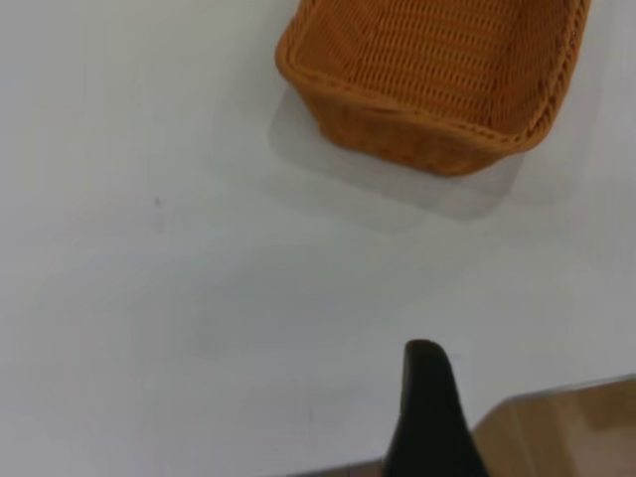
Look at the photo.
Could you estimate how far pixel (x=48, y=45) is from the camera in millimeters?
About 566 millimetres
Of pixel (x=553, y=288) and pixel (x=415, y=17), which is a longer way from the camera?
Pixel (x=415, y=17)
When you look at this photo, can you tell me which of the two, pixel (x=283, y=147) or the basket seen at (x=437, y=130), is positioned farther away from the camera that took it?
Pixel (x=283, y=147)
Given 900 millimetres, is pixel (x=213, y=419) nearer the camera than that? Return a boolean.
True
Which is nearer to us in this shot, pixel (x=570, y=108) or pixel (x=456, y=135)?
Pixel (x=456, y=135)
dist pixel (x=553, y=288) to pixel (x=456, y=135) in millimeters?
About 144 millimetres
